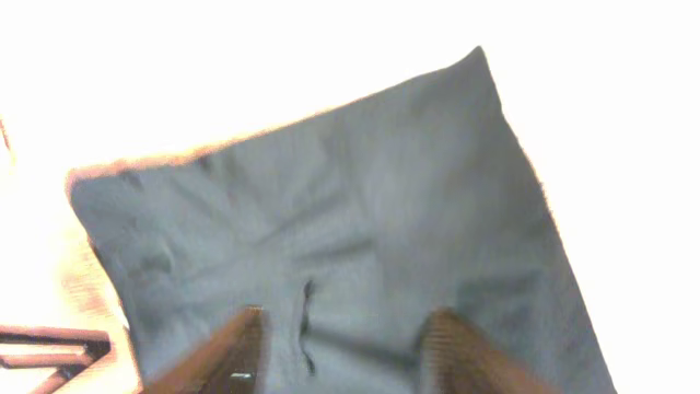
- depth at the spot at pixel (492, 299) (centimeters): 22.1
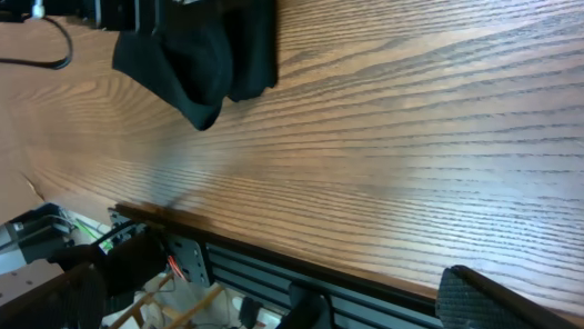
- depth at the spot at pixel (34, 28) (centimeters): 56.2
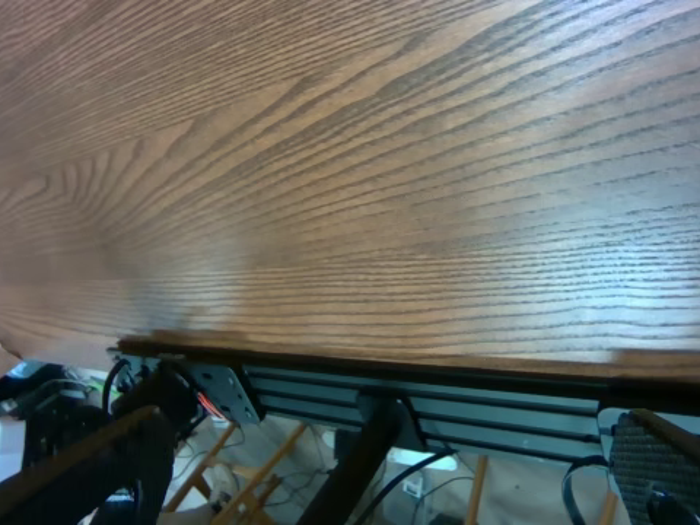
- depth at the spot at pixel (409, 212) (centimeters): 28.0
